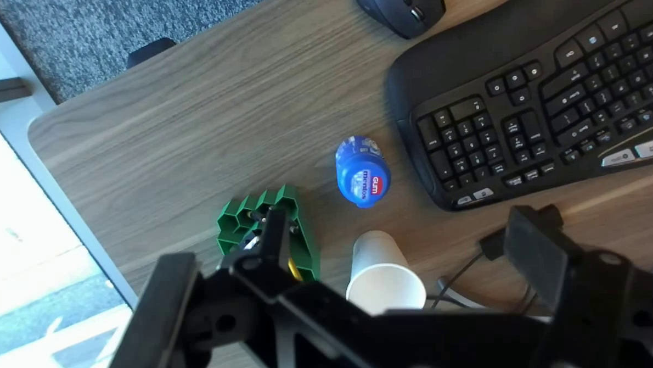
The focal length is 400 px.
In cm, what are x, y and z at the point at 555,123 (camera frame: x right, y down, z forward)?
(25.3, -6.7, 44.5)

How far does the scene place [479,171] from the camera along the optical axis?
18.35 inches

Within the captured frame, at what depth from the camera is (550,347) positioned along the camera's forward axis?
74 millimetres

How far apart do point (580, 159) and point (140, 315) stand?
50.0cm

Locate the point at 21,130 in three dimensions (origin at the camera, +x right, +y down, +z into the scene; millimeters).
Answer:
(-943, -166, 1243)

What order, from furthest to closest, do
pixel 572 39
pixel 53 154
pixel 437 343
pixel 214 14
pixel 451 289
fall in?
pixel 214 14 > pixel 451 289 > pixel 53 154 > pixel 572 39 > pixel 437 343

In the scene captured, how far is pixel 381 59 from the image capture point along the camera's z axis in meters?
0.469

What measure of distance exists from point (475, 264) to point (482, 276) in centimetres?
2.3

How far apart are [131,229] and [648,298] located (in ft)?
1.857

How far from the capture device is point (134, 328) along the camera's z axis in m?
0.087

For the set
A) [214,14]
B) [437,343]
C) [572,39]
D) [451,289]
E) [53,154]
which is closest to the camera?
[437,343]

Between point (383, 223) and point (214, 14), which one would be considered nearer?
point (383, 223)

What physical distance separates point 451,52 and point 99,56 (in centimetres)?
111.7

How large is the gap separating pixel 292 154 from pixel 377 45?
0.167 meters

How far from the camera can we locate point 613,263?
0.114 meters

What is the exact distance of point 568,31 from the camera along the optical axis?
427mm

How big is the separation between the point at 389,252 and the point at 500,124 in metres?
0.194

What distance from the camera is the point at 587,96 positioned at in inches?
17.38

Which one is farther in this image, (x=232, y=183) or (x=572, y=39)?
(x=232, y=183)

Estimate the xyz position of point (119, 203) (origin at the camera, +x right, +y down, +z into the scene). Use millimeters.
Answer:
(-276, 26, 537)

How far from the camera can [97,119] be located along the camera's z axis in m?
0.497

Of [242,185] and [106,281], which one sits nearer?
[242,185]

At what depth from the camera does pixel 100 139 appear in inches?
19.94
